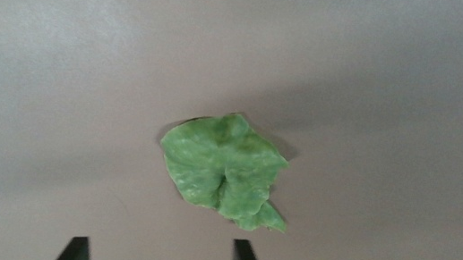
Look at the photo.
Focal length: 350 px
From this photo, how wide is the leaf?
The leaf: about 0.101 metres.
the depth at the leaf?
The leaf sits about 0.309 metres away.
